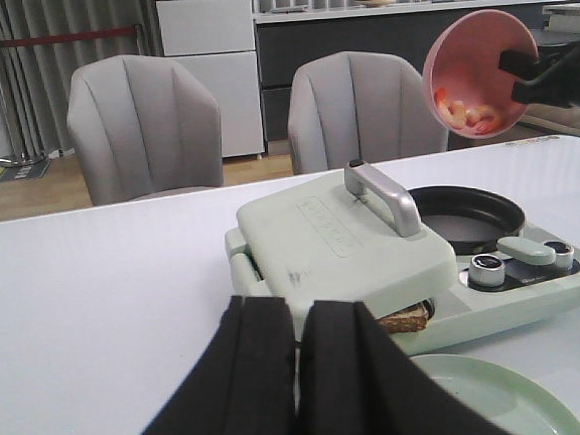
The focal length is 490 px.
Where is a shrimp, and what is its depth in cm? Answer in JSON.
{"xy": [452, 111], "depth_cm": 55.9}
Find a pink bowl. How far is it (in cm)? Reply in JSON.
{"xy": [460, 64], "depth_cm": 56.6}
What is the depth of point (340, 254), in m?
0.47
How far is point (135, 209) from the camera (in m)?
0.88
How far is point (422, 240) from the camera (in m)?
0.46
